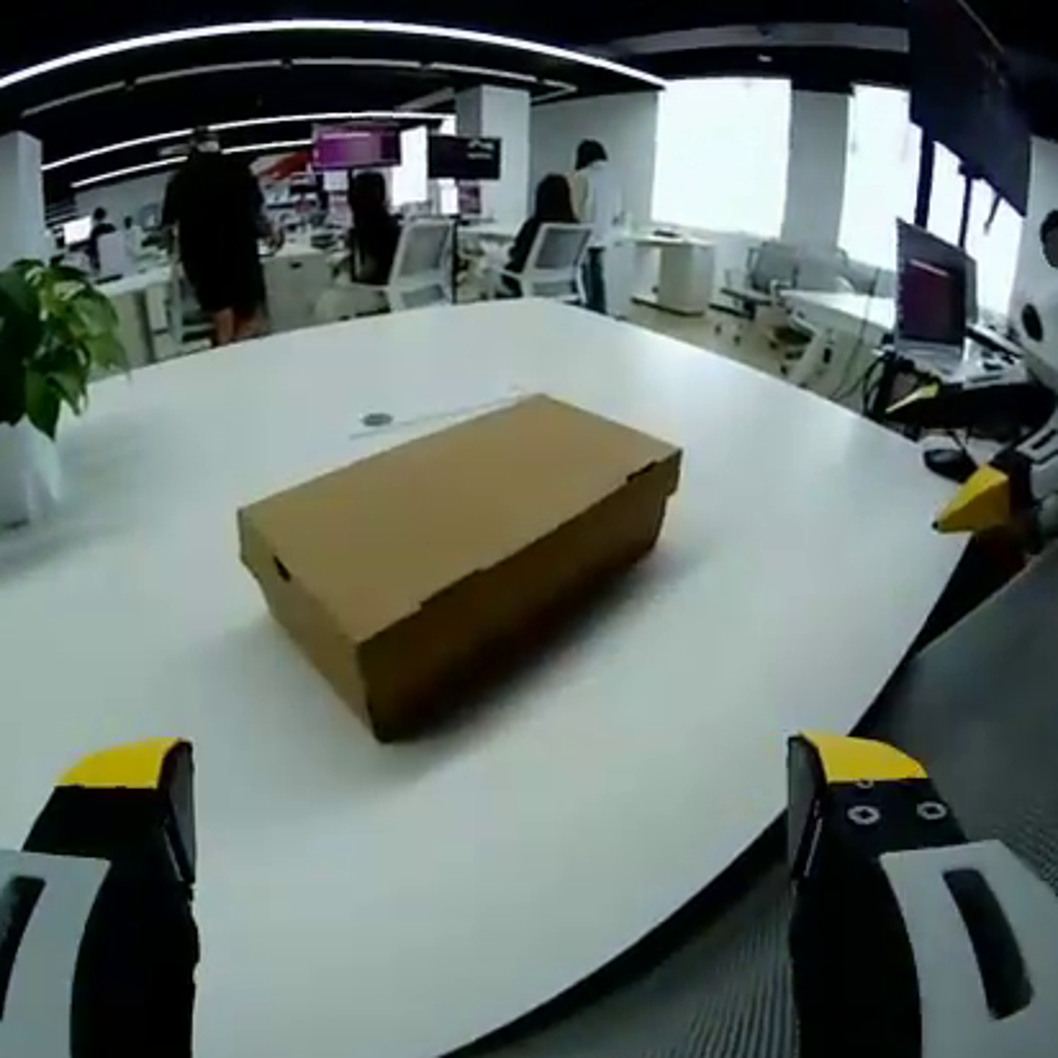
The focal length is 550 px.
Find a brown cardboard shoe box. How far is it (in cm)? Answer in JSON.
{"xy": [419, 563], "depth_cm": 29.4}
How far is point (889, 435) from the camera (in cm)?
69.6
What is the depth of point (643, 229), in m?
4.979
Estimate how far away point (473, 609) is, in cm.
29.9
